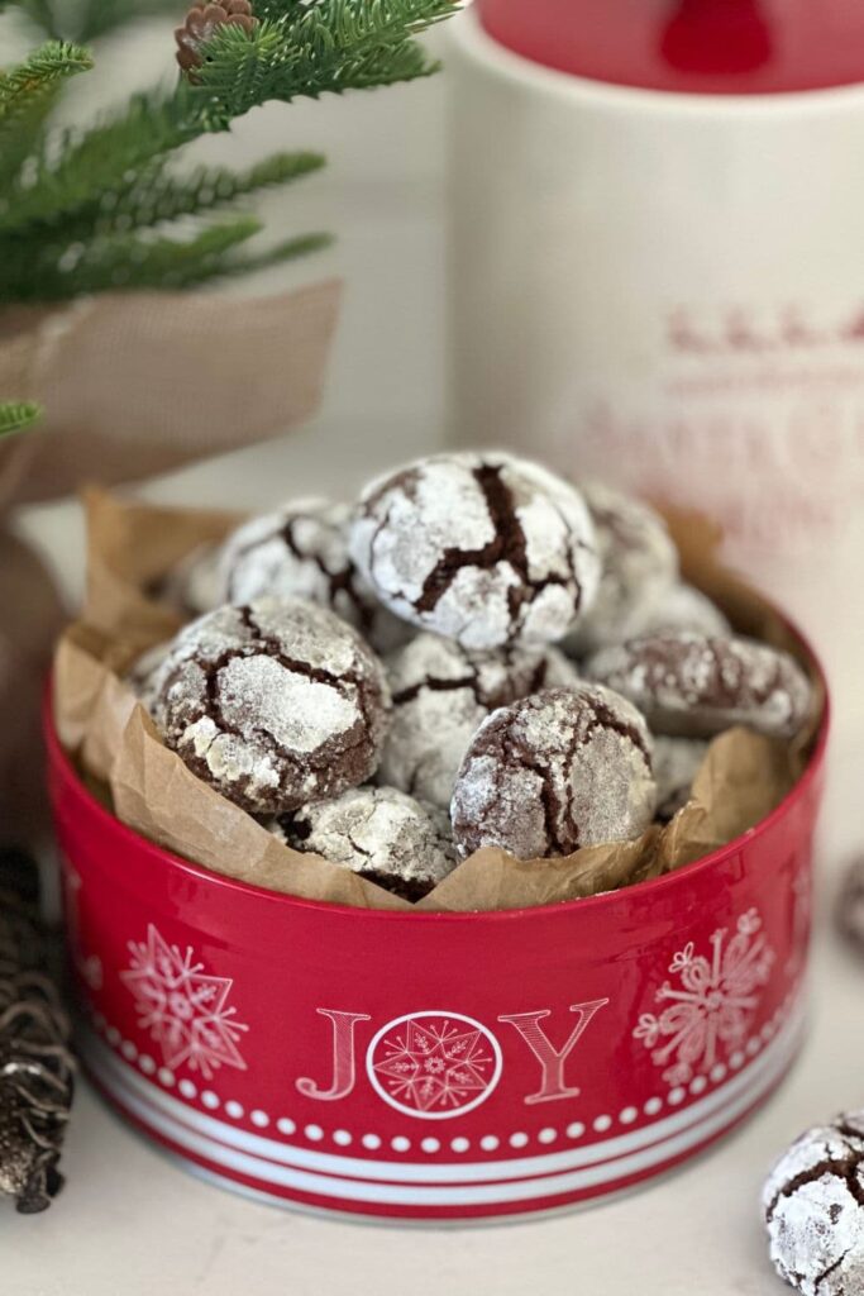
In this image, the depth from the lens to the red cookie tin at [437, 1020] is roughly 0.461 metres.
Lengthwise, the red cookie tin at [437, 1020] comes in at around 0.142 metres.
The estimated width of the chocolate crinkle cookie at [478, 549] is 0.051 metres.
